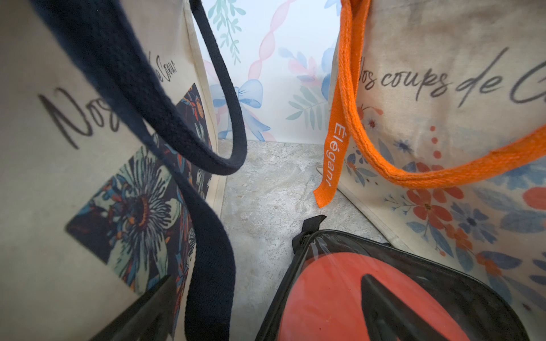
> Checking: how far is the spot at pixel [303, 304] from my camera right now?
16.3 centimeters
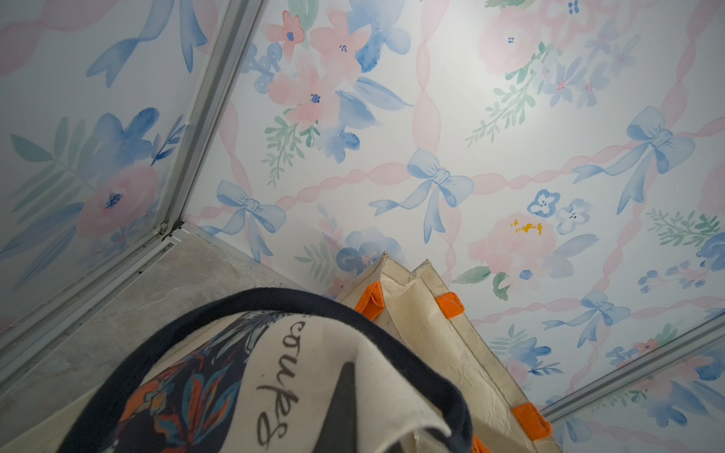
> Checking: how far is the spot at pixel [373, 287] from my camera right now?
33.3 centimeters
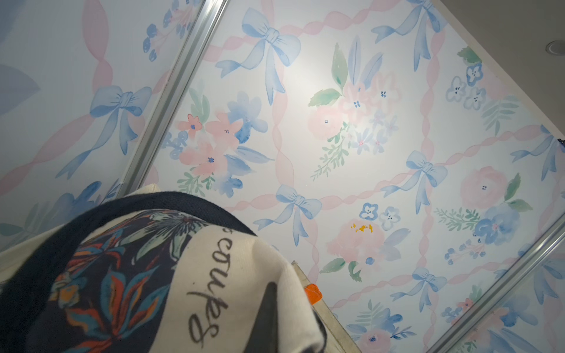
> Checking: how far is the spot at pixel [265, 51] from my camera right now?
45.5 centimeters
